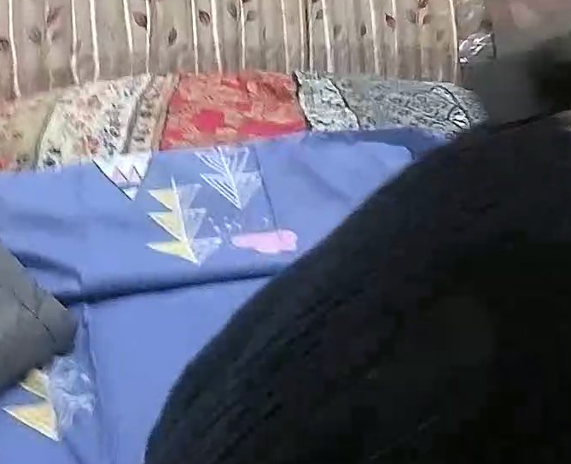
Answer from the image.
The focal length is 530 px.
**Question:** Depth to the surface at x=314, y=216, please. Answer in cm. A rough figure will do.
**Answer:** Roughly 73cm.

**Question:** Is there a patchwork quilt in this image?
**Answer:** Yes.

